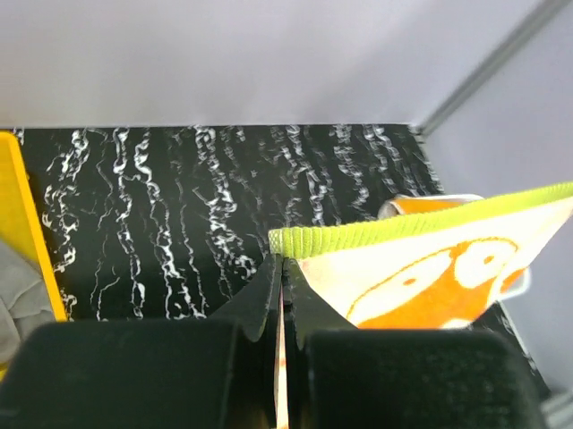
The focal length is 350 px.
> The spot at (382, 288) nearer to the lens than the spot at (316, 106)?
[1] Yes
[2] No
1
> Checking: how far is the spot at (139, 28) from the spot at (382, 288)?
[1] 30cm
[2] 53cm
2
> Between the spot at (503, 258) and the spot at (366, 292), what's the distance?
[1] 25cm
[2] 12cm
[3] 6cm
2
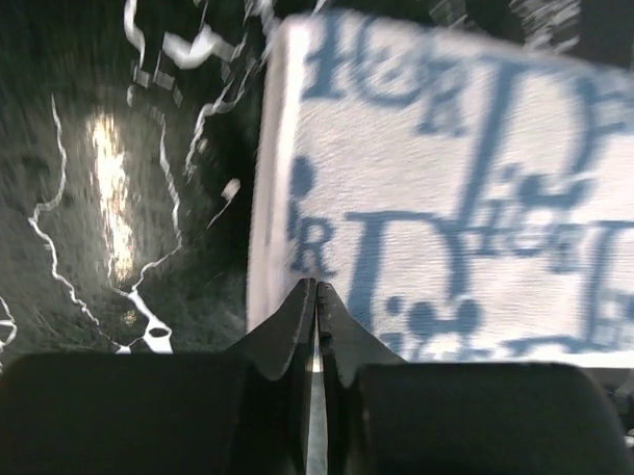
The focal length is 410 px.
> The spot at (430, 59) nearer to the lens than the spot at (558, 233)?
[1] No
[2] Yes
2
> Checking: how far is the spot at (323, 256) from the spot at (558, 233)?
[1] 10cm
[2] 20cm
1
> Between the spot at (380, 174) and the spot at (33, 91), what's the distance?
[1] 17cm
[2] 8cm
[3] 11cm
3
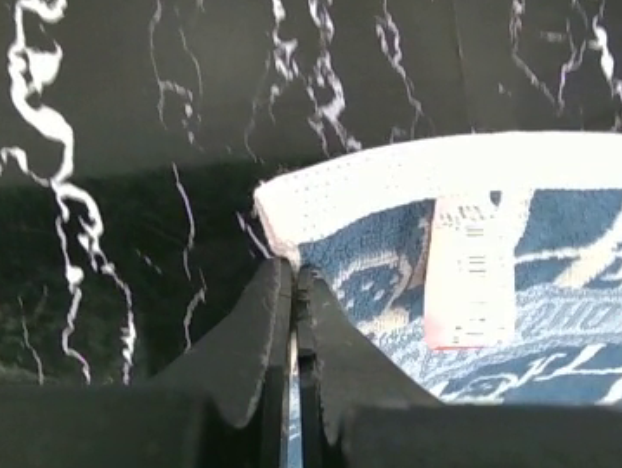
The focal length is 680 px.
> The spot at (193, 318) nearer to the lens than the spot at (236, 357)?
[1] No
[2] Yes
1
> Checking: how far is the spot at (2, 326) from the spot at (106, 344) in centimetres? Roughly is fine.
5cm.
> Between the spot at (51, 110) and the spot at (193, 318), what's the distance?
[1] 7cm
[2] 4cm
[3] 19cm
[4] 12cm
4
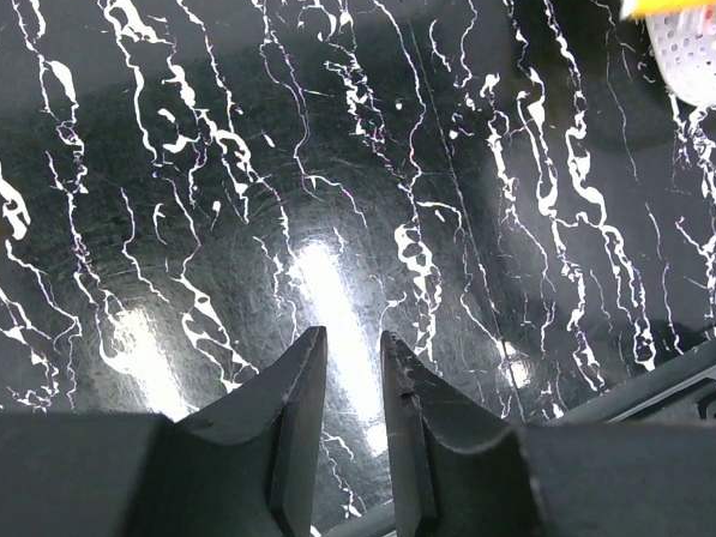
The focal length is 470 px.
> The spot at (229, 84) nearer to the lens than the spot at (619, 435)?
[1] Yes
[2] No
2
> Checking: how far is the spot at (619, 435) from the spot at (344, 493)?
[1] 36cm
[2] 56cm
[3] 136cm
[4] 87cm
1
> Between the spot at (229, 84) and the spot at (244, 528), what's the distance?
[1] 55cm
[2] 32cm
2
